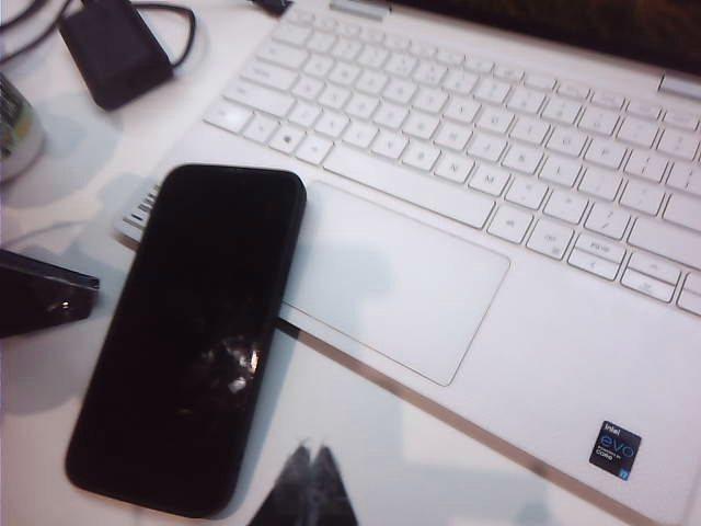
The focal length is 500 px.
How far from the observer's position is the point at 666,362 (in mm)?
202

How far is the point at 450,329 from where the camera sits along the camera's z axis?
0.735 ft

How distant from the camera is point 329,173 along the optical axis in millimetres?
273

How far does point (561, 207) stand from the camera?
240mm

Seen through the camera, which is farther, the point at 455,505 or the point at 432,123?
the point at 432,123

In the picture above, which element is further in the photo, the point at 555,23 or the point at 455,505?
the point at 555,23

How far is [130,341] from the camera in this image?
0.237 meters

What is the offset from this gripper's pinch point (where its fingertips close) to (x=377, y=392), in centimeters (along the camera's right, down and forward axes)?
(1.8, 2.1, 12.6)

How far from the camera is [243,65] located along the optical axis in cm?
32.5

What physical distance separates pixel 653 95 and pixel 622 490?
0.194 m

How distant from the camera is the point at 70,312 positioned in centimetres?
24.0

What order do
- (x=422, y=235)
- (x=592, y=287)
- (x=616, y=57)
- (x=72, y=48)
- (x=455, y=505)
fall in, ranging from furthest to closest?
(x=72, y=48)
(x=616, y=57)
(x=422, y=235)
(x=592, y=287)
(x=455, y=505)

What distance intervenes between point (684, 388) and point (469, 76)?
191 millimetres

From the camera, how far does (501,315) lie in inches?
8.77

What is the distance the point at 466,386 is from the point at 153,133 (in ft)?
0.806

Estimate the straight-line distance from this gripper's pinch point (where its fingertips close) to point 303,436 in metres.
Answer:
0.130

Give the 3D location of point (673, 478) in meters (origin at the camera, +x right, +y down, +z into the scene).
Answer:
(0.117, 0.081, 0.185)

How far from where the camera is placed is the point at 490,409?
0.677ft

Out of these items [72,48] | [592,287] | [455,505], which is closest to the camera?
[455,505]

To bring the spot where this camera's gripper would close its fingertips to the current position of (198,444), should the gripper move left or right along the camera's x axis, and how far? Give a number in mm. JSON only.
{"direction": "left", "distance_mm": 58}

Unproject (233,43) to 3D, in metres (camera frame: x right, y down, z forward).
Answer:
(-0.085, -0.150, 0.345)

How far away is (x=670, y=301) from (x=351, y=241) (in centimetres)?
14.5

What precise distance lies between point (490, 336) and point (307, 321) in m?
0.085

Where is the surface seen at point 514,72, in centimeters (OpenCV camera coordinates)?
(8.9, -10.6, 28.2)

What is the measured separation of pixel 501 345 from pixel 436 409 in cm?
3.9

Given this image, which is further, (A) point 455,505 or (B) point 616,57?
(B) point 616,57

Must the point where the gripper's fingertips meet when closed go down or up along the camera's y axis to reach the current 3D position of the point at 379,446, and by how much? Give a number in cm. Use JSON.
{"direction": "down", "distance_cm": 4.1}
